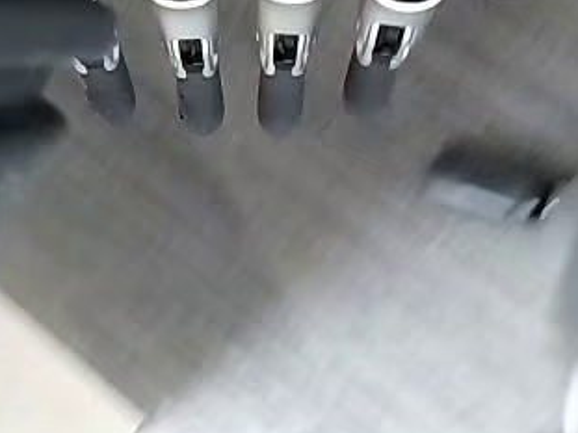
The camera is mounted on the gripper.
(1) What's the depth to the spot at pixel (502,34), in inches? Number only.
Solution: 22.4
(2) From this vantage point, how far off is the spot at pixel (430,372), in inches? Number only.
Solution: 25.7
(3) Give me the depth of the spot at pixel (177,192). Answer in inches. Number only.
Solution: 26.3
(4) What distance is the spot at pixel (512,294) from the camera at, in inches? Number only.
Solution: 24.4
